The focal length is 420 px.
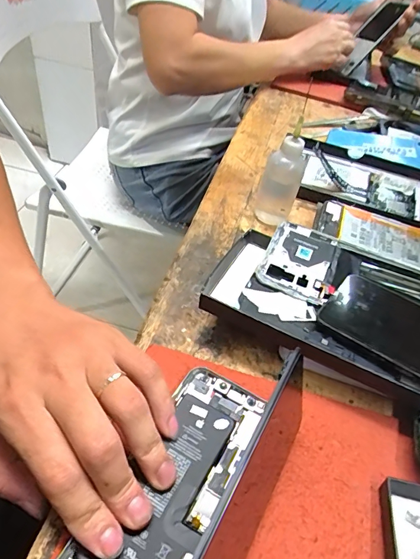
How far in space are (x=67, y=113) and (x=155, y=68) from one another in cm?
98.9

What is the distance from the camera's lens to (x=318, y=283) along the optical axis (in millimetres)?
328

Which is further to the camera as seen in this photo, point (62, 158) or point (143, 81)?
point (62, 158)

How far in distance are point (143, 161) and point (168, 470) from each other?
640 millimetres

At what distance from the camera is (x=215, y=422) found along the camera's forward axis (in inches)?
10.24

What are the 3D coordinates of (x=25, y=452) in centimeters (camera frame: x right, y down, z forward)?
(-8.9, 8.3, 20.0)

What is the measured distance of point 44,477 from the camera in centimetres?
19.5

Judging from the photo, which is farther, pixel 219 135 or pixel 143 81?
pixel 219 135

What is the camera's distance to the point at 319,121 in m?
0.60

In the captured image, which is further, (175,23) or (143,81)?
(143,81)

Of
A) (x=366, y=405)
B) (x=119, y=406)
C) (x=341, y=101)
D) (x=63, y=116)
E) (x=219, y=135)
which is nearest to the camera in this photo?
(x=119, y=406)

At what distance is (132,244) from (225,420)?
118.0 cm

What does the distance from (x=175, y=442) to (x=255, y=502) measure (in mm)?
57

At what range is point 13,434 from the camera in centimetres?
20.4

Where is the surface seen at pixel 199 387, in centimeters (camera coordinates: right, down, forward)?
(-0.7, 7.3, 28.0)

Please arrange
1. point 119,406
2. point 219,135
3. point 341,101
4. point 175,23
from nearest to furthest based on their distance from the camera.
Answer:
point 119,406
point 175,23
point 341,101
point 219,135

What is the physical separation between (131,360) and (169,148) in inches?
23.07

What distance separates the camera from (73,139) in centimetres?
145.6

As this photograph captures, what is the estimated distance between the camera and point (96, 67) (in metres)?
1.36

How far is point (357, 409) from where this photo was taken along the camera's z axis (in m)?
0.28

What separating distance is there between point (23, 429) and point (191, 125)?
2.137 feet

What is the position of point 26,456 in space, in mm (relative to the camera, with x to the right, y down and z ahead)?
(-88, 85, 199)

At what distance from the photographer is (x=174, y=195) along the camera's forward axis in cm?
78.5
